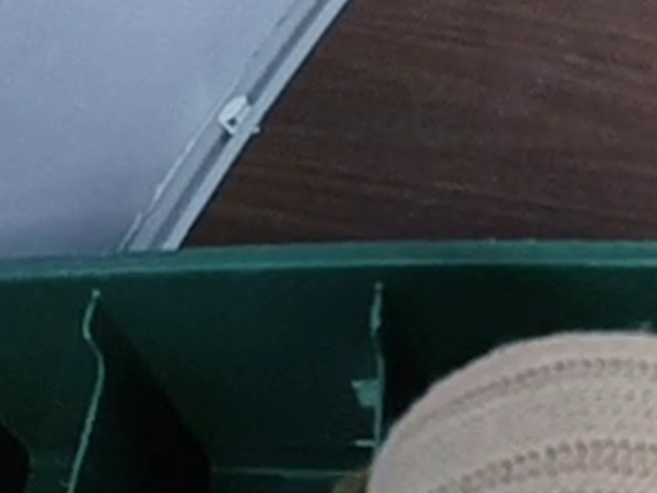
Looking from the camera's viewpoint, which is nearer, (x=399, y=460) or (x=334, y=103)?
(x=399, y=460)

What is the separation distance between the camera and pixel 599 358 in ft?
0.282

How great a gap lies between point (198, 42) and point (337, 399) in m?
0.206

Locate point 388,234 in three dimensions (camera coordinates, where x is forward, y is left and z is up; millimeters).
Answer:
(267, -19, 3)

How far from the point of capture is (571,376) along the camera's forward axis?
0.279 ft

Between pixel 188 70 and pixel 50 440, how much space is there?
6.92 inches

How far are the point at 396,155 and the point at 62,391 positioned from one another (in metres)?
0.136

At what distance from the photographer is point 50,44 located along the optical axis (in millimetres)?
283

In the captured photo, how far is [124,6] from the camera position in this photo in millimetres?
310

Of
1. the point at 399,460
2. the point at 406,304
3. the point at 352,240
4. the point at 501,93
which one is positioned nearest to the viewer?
the point at 399,460

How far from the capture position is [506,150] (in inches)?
10.99

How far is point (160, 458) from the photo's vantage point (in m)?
0.196

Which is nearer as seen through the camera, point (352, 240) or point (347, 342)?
point (347, 342)

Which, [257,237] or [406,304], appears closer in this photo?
[406,304]

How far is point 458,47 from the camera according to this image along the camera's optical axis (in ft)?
1.034

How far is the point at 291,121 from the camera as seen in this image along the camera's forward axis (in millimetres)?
307

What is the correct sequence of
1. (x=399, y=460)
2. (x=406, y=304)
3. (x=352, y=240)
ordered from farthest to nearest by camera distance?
1. (x=352, y=240)
2. (x=406, y=304)
3. (x=399, y=460)

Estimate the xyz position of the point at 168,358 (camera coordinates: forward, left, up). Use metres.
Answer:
(0.190, 0.036, -0.024)

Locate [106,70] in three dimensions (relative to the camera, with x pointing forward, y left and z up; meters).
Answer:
(0.313, 0.084, 0.066)

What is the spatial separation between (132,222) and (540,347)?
0.274 m

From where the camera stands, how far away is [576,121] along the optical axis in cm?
28.1

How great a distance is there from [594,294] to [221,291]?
0.233 feet
